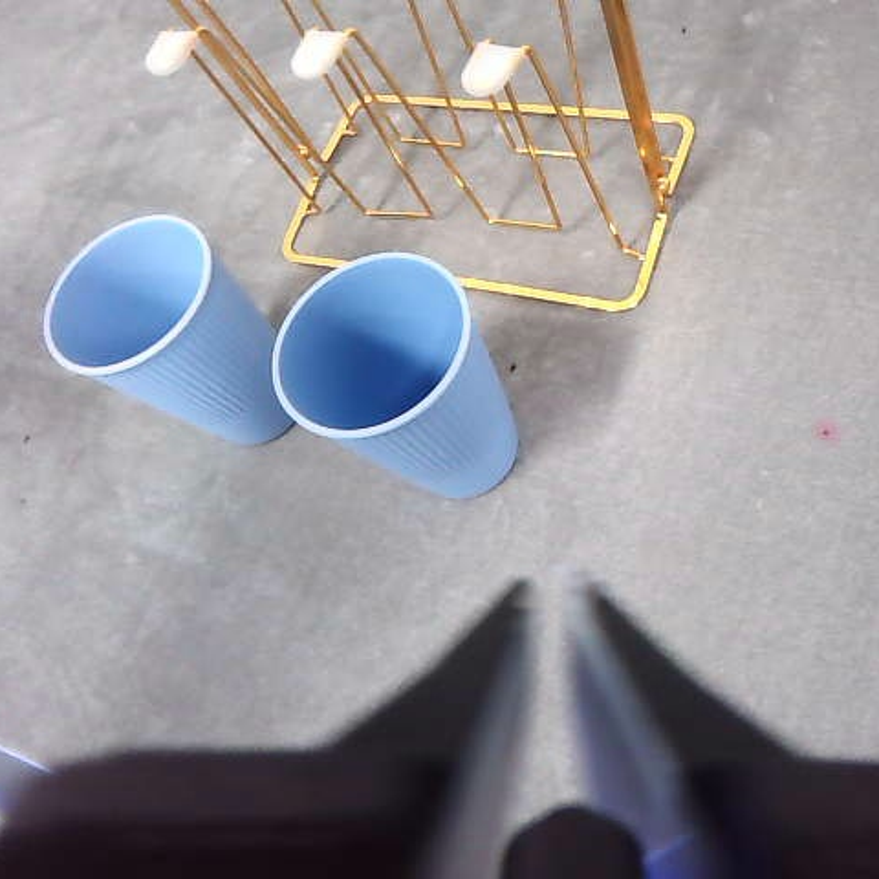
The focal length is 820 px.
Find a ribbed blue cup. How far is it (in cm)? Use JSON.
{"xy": [383, 370], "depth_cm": 39.3}
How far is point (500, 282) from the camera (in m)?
0.46
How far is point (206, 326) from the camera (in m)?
0.37
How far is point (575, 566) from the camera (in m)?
0.38
